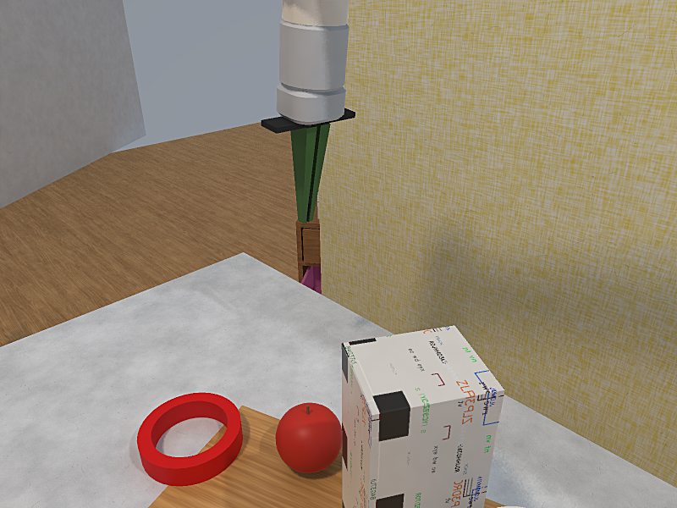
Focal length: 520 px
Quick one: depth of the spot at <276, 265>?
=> 267.3 centimeters
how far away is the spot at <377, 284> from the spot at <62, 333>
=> 54.1 centimeters
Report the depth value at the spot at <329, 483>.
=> 49.5 centimeters
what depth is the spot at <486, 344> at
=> 85.5 centimeters
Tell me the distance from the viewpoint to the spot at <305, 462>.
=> 47.8 centimeters
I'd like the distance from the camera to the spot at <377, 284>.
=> 100.1 centimeters
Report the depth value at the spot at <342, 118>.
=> 51.1 centimeters
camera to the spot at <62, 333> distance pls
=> 71.7 centimeters
